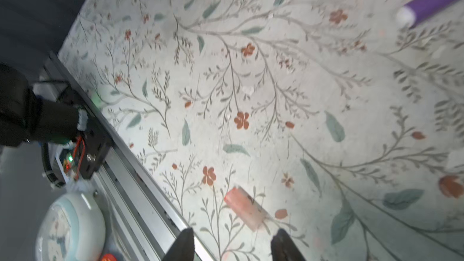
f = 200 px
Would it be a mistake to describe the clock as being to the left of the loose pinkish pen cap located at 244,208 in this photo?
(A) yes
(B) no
B
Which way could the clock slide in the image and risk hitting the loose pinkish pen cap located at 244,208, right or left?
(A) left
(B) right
B
